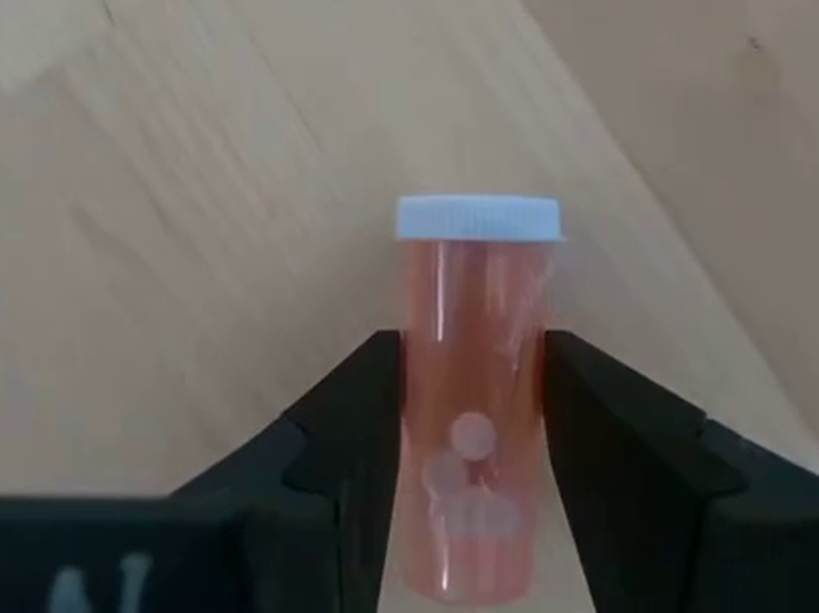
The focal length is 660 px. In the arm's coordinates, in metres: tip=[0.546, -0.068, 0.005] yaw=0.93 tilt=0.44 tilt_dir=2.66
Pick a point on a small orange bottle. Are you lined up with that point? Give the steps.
Small orange bottle: at (481, 238)
Going straight down, the gripper lands at: (474, 356)
Offset right in the picture ≈ 0.000 m
Offset up in the picture ≈ 0.018 m
Picture right, in the arm's axes = (cos(yaw), sin(yaw)) = (cos(0.93), sin(0.93)) = (0.598, 0.802)
Picture up, in the arm's axes = (-sin(yaw), cos(yaw)) = (-0.802, 0.598)
Move = offset right × picture right + offset up × picture up = 0.000 × (0.598, 0.802) + 0.018 × (-0.802, 0.598) = (-0.014, 0.011) m
New position = tip + move = (0.546, -0.068) + (-0.014, 0.011) = (0.532, -0.057) m
Distance to move = √((-0.014)² + 0.011²) = 0.018 m
Lined up (within 0.02 m)? 0.018 < 0.02, so yes
